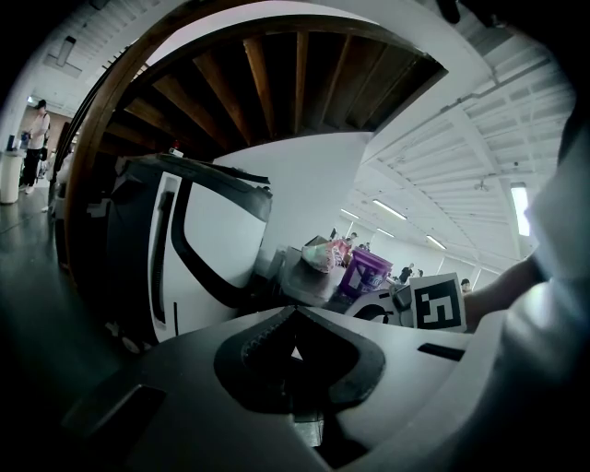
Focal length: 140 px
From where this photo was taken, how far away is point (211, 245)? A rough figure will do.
41 cm
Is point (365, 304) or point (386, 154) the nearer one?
point (365, 304)
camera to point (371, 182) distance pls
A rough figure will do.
287 cm
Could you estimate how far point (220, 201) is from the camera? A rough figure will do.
39 cm
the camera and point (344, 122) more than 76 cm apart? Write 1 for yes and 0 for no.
1
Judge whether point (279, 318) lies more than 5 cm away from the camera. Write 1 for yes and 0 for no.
1
